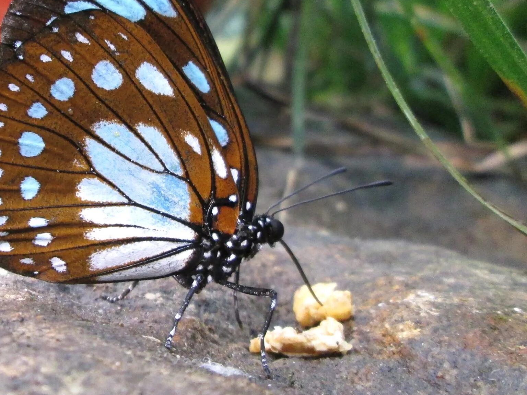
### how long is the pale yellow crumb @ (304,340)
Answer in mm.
approx. 11 millimeters

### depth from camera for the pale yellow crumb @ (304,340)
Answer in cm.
approx. 10.9 centimeters

